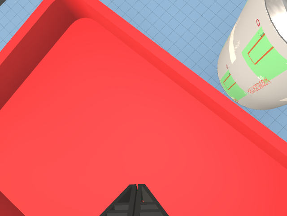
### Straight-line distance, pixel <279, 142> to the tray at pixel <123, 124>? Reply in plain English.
My estimate is 11.4 cm.

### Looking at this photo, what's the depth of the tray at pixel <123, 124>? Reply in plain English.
About 22.0 cm.

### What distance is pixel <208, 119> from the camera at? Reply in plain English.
21.3 cm, roughly.

